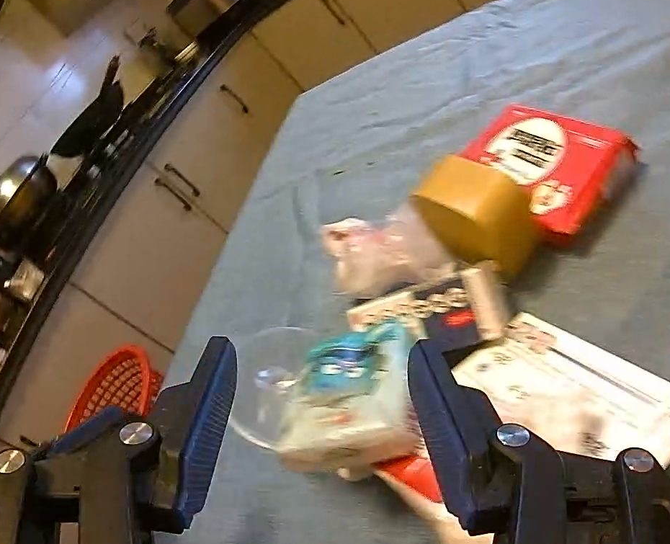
<question>Please tell me the depth of the tan cardboard carton at [478, 212] as seen from the camera.
(A) 3.8 inches (B) 16.7 inches (C) 8.0 inches</question>
<answer>C</answer>
<question>Tell me the distance from the viewpoint to the flat white printed carton at [586, 395].
(A) 5.9 inches (B) 13.7 inches (C) 3.9 inches (D) 9.0 inches</question>
<answer>A</answer>
<question>Length of the straight line joining the white label at [529, 146] and the tan cardboard carton at [478, 212]?
(A) 16.6 inches (B) 3.6 inches (C) 1.7 inches (D) 7.7 inches</question>
<answer>B</answer>
<question>What's the distance to the small white printed box at [435, 309] from the camera position?
(A) 5.1 inches (B) 3.1 inches (C) 8.3 inches</question>
<answer>C</answer>
<question>Q: distance between the small white printed box at [435, 309] and the surface at [605, 448]?
(A) 39.8 inches (B) 18.8 inches (C) 4.2 inches (D) 8.9 inches</question>
<answer>C</answer>
<question>Would you say the surface at [289, 25] or the white label at [529, 146] is farther from the camera?
(A) the white label at [529, 146] (B) the surface at [289, 25]</question>
<answer>B</answer>
